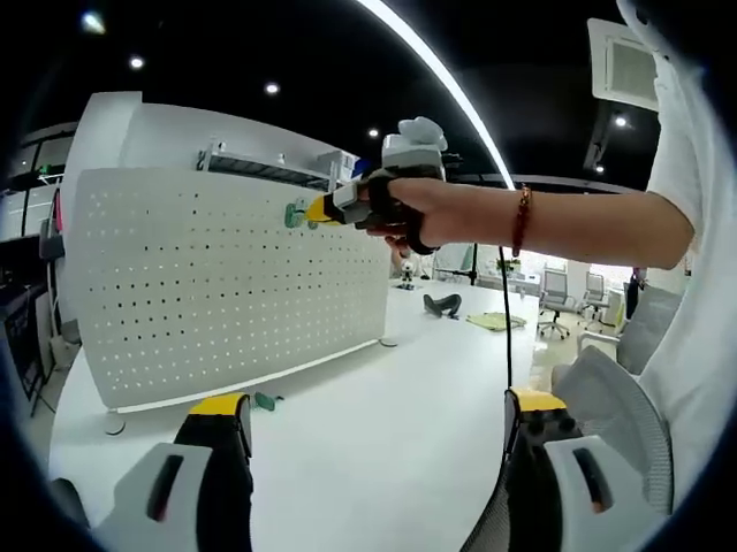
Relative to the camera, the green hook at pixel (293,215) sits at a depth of 16.5 inches.
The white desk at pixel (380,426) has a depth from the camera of 13.0 inches.
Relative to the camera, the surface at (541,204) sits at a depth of 6.5 inches.
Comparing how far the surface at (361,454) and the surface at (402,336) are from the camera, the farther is the surface at (402,336).
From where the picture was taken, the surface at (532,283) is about 115.7 inches away.
